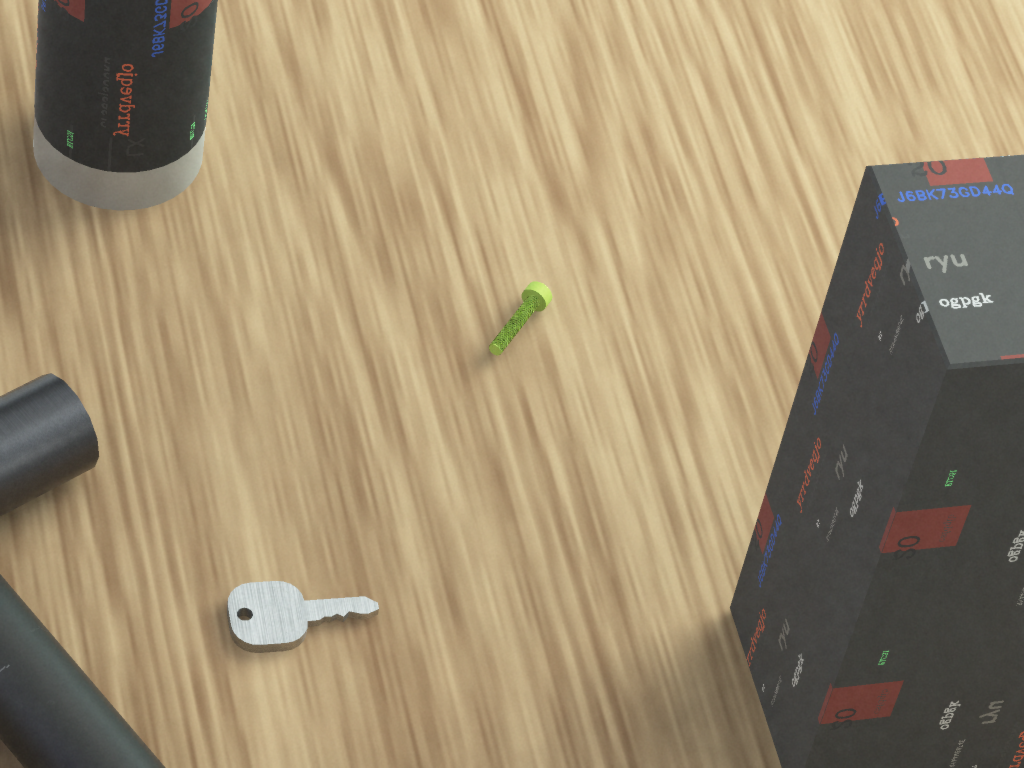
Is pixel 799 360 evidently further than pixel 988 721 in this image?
Yes

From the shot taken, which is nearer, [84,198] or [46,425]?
[46,425]

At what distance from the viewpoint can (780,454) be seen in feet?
2.647

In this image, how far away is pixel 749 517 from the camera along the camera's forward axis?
0.877 metres

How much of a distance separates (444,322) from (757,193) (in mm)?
107

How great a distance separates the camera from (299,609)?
0.834 meters

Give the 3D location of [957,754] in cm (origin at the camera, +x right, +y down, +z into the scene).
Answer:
(10.9, 9.1, 82.1)

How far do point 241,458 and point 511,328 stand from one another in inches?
3.35

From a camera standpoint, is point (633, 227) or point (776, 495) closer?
point (776, 495)

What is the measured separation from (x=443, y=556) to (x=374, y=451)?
38 millimetres

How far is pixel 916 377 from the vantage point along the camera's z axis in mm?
715

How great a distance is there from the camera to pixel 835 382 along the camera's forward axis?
2.509 feet

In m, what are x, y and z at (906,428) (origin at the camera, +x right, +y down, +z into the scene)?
(0.085, 0.010, 0.723)

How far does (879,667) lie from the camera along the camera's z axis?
0.782m

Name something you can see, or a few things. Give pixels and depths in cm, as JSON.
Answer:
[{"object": "bolt", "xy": [530, 304], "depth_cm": 90.8}]

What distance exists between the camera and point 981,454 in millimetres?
724

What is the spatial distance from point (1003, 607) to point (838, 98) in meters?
0.252

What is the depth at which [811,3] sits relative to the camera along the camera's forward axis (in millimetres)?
1011
